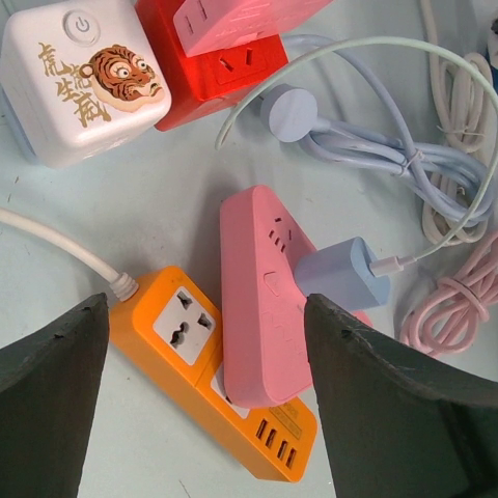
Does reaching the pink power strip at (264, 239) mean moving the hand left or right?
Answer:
Right!
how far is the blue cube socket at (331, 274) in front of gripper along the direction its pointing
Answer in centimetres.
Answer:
Approx. 7.9cm.
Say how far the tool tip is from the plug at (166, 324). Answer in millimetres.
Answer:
About 104mm.
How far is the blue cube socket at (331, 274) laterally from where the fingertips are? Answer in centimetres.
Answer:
Looks like 7.4cm to the right.
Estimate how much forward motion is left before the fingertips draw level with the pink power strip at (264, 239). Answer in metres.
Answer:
0.100m in the pointing direction.
